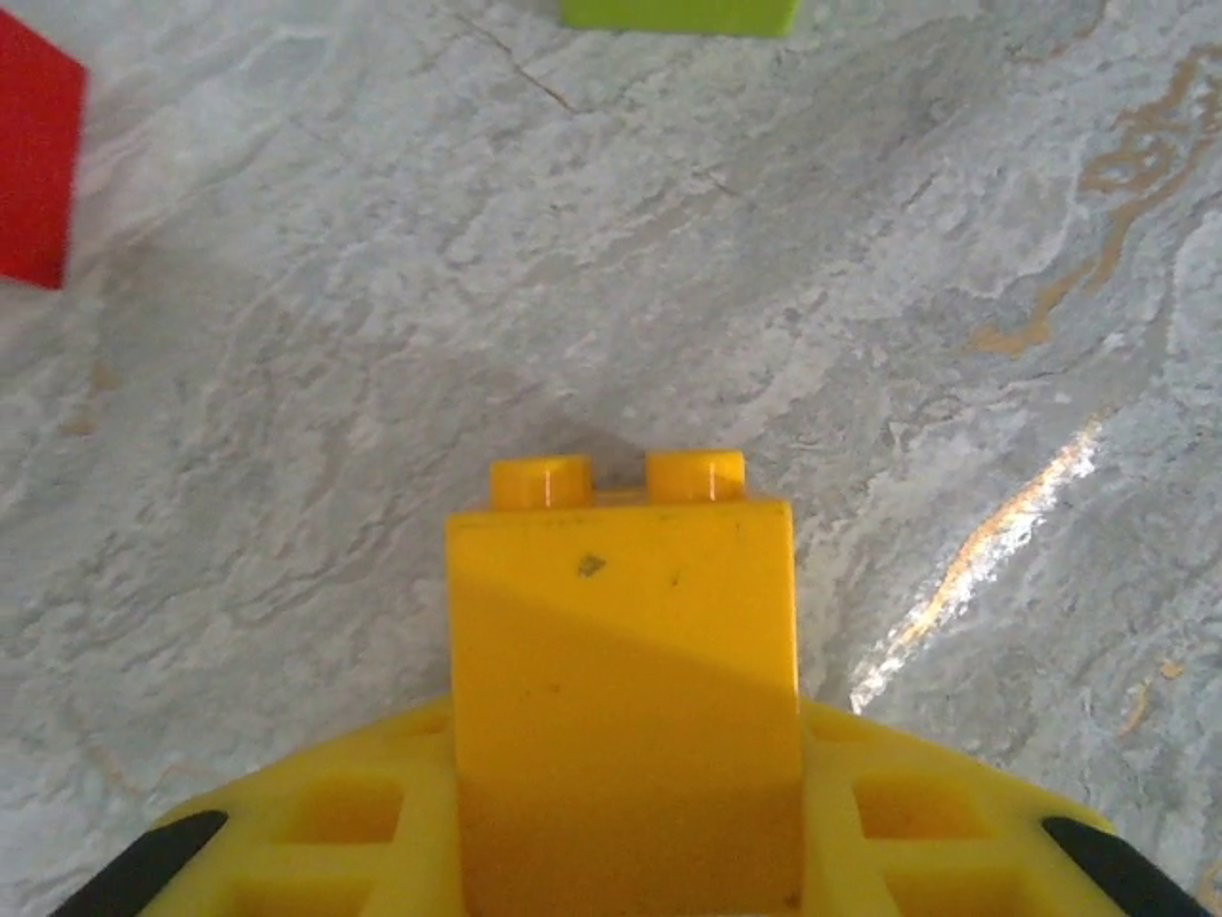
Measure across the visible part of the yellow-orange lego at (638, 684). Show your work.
True size ≈ 3.1 cm
Edges: (453, 692), (794, 679)
Size in the image = sqrt((794 - 453)^2 + (692 - 679)^2) = 341 px
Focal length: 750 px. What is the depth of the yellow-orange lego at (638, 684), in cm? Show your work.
Depth = focal length * true size / size in the image = 750 * 3.1 / 341 = 6.8 cm
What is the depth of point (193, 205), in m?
0.104
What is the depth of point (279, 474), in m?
0.104
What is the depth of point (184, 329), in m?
0.104
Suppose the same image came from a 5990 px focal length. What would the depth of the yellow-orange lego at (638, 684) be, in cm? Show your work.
Depth = focal length * true size / size in the image = 5990 * 3.1 / 341 = 54.5 cm
